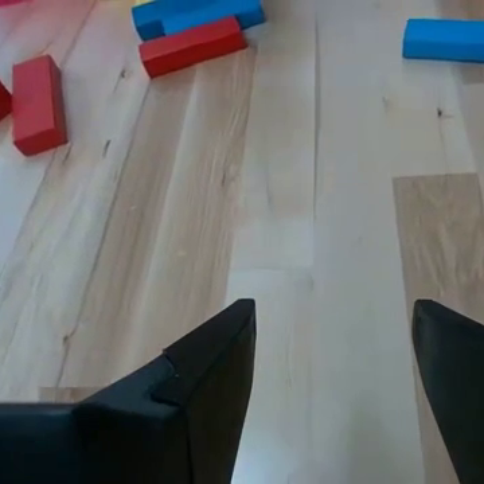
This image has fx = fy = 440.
If you nudge a selection box from the red block @ (172, 53) to the blue block @ (471, 41) on this image using arrow keys, do you press right or left? -> Right
Wedging a spacer between the blue block @ (471, 41) and the red block @ (172, 53), should it be placed just left or right of the blue block @ (471, 41) in the image? -> Left
